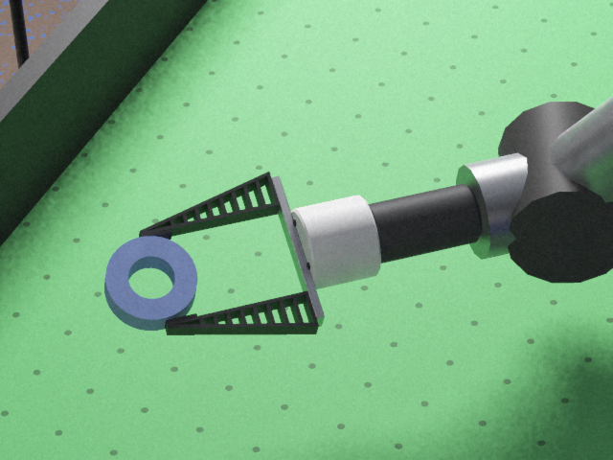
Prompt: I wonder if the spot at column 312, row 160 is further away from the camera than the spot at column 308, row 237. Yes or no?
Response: yes

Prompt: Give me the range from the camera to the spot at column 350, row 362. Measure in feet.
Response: 5.8 ft

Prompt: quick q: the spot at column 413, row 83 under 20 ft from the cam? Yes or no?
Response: yes

